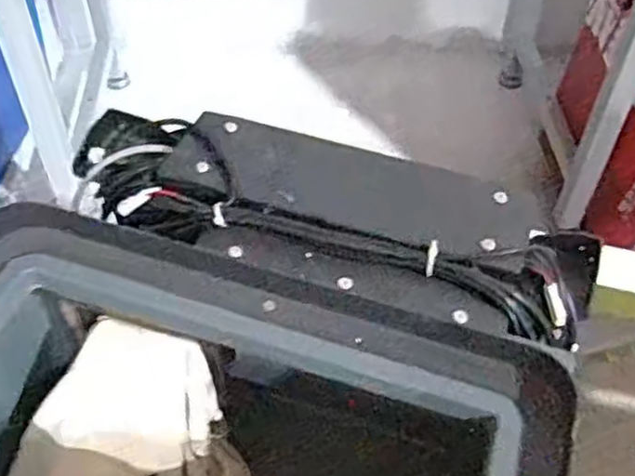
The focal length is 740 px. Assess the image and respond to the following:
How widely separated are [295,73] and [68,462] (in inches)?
51.83

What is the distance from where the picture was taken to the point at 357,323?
473 mm

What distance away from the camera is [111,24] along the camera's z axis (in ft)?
5.173

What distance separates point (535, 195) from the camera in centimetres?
141.9

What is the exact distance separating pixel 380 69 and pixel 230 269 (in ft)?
4.258

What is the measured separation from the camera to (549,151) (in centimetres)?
139.4

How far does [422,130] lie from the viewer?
1.745m

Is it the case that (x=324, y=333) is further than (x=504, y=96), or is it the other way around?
(x=504, y=96)

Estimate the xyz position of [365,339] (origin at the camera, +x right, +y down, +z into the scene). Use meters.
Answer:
(0.031, 0.063, 0.466)

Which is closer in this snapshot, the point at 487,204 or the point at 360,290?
the point at 360,290

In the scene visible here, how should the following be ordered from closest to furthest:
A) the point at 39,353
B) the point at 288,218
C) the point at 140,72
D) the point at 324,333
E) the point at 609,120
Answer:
the point at 324,333 → the point at 288,218 → the point at 39,353 → the point at 609,120 → the point at 140,72

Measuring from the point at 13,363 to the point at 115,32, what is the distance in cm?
115.1

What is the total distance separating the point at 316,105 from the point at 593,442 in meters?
0.983

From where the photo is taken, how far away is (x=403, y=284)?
0.493m

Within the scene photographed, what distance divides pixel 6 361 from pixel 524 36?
1306 millimetres

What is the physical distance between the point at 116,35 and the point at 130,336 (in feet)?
3.958

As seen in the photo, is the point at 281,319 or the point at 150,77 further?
the point at 150,77

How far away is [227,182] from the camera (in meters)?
0.537

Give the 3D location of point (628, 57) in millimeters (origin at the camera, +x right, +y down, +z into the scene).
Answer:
(461, -269, 1080)

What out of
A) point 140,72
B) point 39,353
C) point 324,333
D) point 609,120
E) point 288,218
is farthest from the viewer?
point 140,72

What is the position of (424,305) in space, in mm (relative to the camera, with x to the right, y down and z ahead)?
(70, 44, 484)

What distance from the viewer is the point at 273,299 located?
1.594 feet

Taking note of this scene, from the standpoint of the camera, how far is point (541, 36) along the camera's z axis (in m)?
1.552
